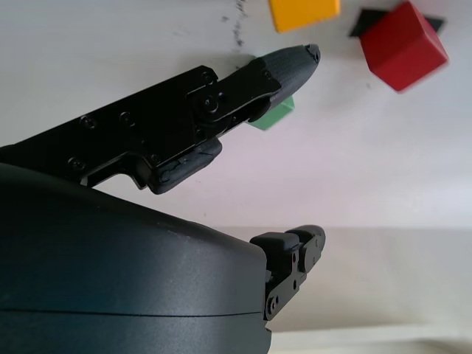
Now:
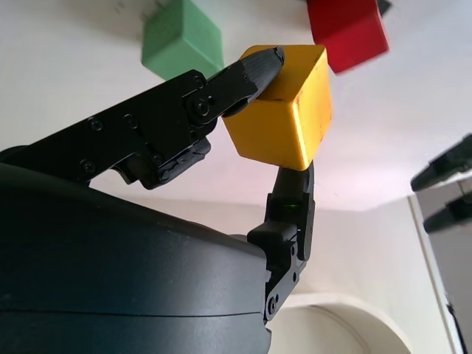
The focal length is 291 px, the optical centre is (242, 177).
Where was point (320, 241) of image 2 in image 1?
[422, 262]
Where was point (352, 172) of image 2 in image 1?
[445, 183]
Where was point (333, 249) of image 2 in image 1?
[440, 270]
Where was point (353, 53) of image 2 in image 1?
[411, 72]
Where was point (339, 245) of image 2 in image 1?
[447, 265]
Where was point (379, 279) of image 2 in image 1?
out of view
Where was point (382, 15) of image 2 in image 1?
[436, 32]
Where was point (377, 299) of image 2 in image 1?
out of view
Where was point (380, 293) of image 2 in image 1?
out of view
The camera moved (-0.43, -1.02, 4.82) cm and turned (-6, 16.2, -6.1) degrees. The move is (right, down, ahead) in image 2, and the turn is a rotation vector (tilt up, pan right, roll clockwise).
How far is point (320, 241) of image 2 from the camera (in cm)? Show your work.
Match in image 1: (422, 262)
Lens distortion: small
With the camera's turn undone = (422, 262) rotated by (6, -16.2, 6.1) degrees = (313, 234)
Parallax in x = 313 − 320 = -7 px, too small to triangulate
Estimated depth ≈ 87.9 cm
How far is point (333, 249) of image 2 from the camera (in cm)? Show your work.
Match in image 1: (440, 270)
Lens distortion: small
With the camera's turn undone = (440, 270) rotated by (6, -16.2, 6.1) degrees = (326, 241)
Parallax in y = 241 − 249 = -8 px, too small to triangulate
Estimated depth ≈ 89.0 cm
